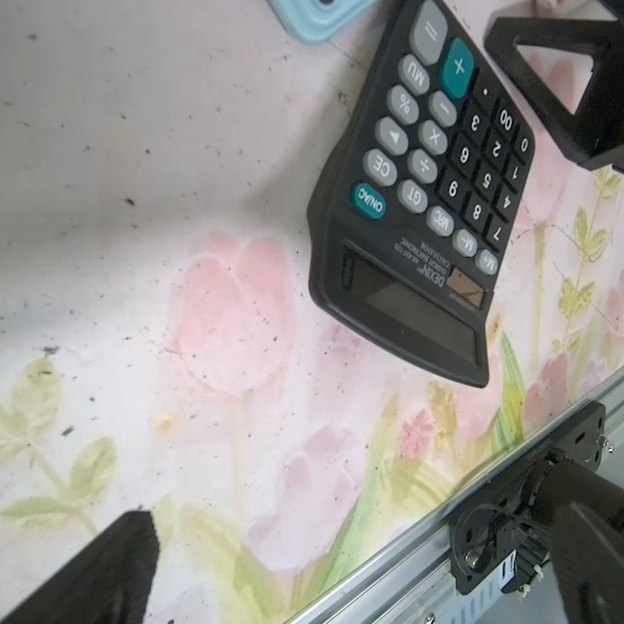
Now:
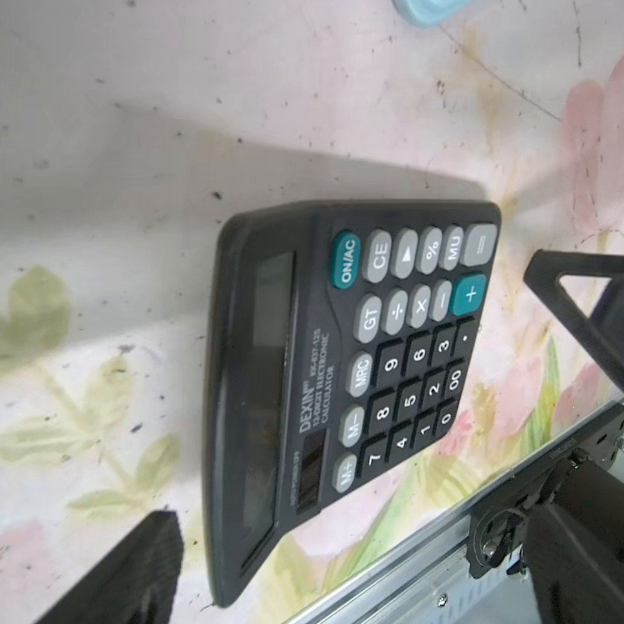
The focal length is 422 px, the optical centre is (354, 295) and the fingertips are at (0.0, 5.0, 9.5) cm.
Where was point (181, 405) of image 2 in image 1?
[113, 407]
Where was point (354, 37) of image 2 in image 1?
[249, 58]
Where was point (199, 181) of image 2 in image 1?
[112, 189]
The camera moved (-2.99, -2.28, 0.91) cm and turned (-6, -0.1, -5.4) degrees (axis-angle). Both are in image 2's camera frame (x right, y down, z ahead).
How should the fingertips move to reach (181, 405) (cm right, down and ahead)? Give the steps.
Same point in image 1: (113, 407)
Lens distortion: small
With the camera's turn undone = (113, 407) rotated by (6, 0.1, 5.4) degrees = (111, 338)
Shift in x = 111 - 181 = -70 px
Pixels from centre = 111 - 354 = -243 px
Depth = (focal length × move right - pixels from centre × move ahead) / shift = (422 × (-2.99) - (-243) × 0.91) / (-70) = (-1261.78 - (-221.13)) / (-70) = -1040.65 / (-70) = 14.9 cm
Right of the camera ≈ -6.1 cm
Down from the camera ≈ 3.7 cm
From the fingertips = (right, down, depth) - fingertips = (-6.1, 3.7, 14.9) - (0.0, 5.0, 9.5) = (-6.1, -1.3, 5.4) cm
If I closed now, would that point be between the fingertips? no
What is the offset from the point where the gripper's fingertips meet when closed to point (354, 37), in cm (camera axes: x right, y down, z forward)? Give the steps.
Same point in image 1: (249, 58)
Lens distortion: small
With the camera's turn undone = (249, 58) rotated by (6, 0.1, 5.4) degrees = (269, -14)
Shift in x = 269 - 354 = -85 px
Pixels from centre = 269 - 354 = -85 px
Depth = (focal length × move right - pixels from centre × move ahead) / shift = (422 × (-2.99) - (-85) × 0.91) / (-85) = (-1261.78 - (-77.35)) / (-85) = -1184.43 / (-85) = 13.9 cm
Right of the camera ≈ 0.0 cm
Down from the camera ≈ -7.9 cm
From the fingertips = (right, down, depth) - fingertips = (0.0, -7.9, 13.9) - (0.0, 5.0, 9.5) = (0.0, -12.9, 4.4) cm
If I closed now, would that point be between the fingertips? no
